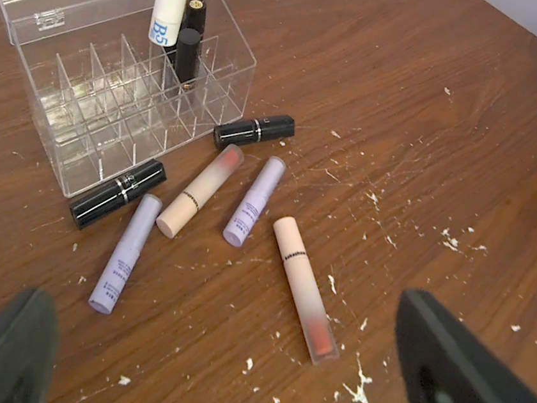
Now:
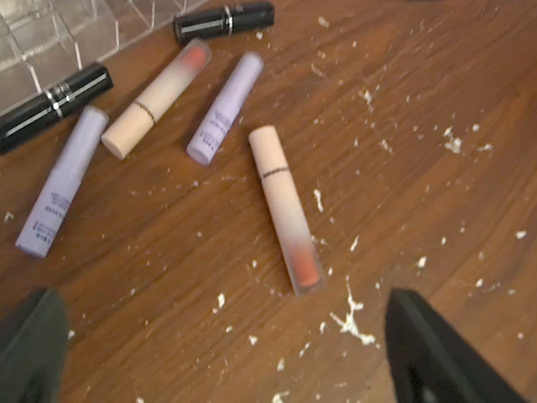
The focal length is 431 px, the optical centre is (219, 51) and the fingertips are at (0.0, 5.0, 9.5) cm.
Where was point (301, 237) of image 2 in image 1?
[317, 312]
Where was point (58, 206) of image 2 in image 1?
[122, 271]
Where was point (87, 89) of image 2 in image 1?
[147, 180]
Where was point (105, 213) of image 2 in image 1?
[156, 283]
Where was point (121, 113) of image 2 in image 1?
[172, 200]
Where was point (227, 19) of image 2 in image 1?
[257, 129]
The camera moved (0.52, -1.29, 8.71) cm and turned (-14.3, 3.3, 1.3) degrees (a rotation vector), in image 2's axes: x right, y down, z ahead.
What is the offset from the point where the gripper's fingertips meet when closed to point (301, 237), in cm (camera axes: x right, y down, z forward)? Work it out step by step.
Match in image 1: (317, 312)
Lens distortion: small, but non-square pixels can throw off triangulation
Depth ≈ 25.1 cm
Right of the camera ≈ 4.7 cm
Down from the camera ≈ 10.0 cm
Offset = (right, down, depth) − fingertips = (4.7, 10.0, 25.1) − (0.0, 5.0, 9.5) = (4.7, 5.0, 15.6) cm
Between the fingers? no
